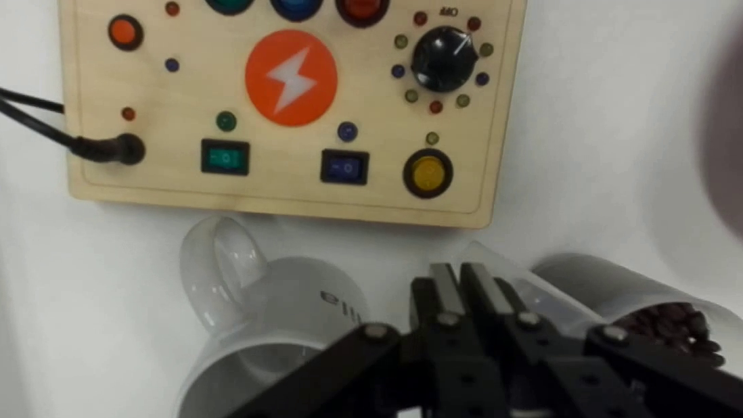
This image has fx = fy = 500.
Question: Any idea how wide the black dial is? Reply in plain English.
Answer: The span of the black dial from edge to edge is 2.5 cm.

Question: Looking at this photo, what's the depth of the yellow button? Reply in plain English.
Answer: Relative to the camera, the yellow button sits at a depth of 22.7 cm.

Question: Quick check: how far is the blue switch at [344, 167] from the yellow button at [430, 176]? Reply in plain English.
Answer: From the blue switch to the yellow button it is 4.0 cm.

